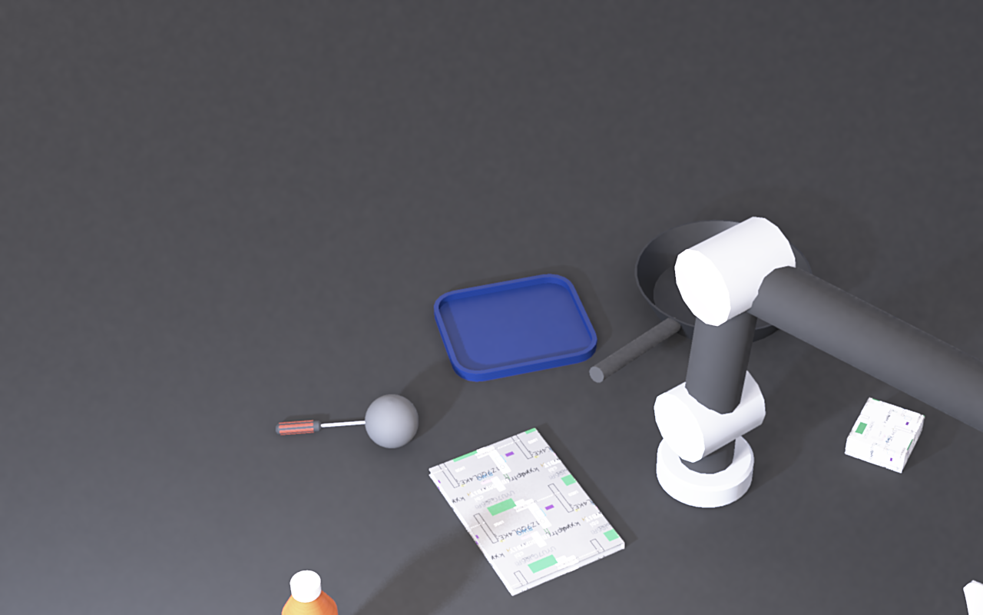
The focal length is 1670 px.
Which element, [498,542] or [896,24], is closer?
[498,542]

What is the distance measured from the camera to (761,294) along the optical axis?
5.848 feet

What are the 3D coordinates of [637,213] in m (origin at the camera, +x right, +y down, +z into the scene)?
(0.213, -0.138, 2.446)

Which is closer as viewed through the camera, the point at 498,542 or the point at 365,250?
the point at 498,542

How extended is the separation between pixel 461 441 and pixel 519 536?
18.4 cm

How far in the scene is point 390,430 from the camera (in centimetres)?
204.6

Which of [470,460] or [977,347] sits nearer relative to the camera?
[470,460]

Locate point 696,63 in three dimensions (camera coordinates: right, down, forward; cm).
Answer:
(33.8, -40.1, 275.1)

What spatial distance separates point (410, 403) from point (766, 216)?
667 mm

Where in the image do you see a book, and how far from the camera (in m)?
[525, 510], 1.989 m

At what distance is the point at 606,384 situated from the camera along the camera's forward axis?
7.116ft

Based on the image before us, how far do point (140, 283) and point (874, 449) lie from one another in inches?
40.48

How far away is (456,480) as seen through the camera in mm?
2029

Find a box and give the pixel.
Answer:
(885, 434)

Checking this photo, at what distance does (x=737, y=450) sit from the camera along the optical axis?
6.644ft

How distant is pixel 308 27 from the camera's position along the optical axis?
2.864 metres

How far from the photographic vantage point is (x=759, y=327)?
7.357ft

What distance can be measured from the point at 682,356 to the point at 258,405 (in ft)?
1.831

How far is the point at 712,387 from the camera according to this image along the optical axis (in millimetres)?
1897
